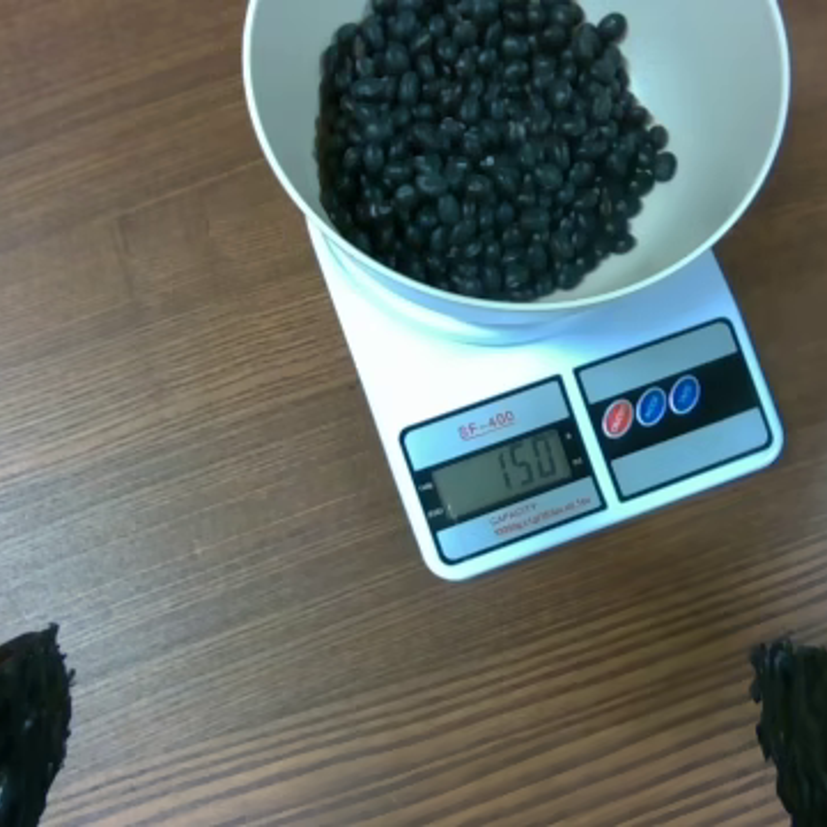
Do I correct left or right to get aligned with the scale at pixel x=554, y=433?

right

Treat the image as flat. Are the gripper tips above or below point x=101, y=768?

Above

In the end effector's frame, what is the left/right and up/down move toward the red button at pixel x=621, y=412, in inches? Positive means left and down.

-3, 2

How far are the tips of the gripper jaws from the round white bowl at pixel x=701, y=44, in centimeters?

25

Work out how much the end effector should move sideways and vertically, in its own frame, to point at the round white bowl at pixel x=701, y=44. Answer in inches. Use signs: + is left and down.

-4, -3

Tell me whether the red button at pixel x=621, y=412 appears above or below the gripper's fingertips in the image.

Above

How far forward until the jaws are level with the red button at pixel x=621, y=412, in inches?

8

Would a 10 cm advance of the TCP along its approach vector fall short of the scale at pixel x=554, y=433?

Yes

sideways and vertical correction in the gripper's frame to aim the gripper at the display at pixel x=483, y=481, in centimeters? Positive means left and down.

-2, 8

